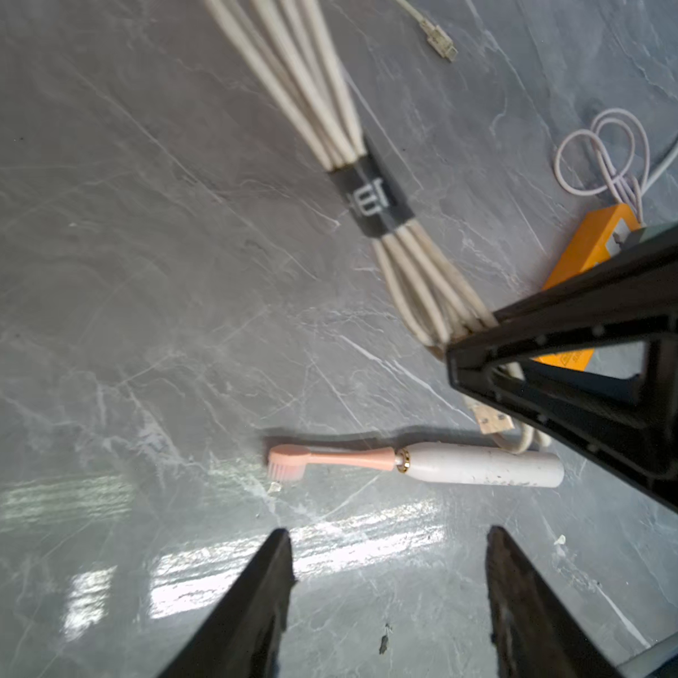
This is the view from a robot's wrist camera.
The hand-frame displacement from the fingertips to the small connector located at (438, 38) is 0.04 m to the right, 0.14 m up and 0.27 m forward.
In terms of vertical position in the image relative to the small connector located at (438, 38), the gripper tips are further down.
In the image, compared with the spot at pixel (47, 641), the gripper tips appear higher.
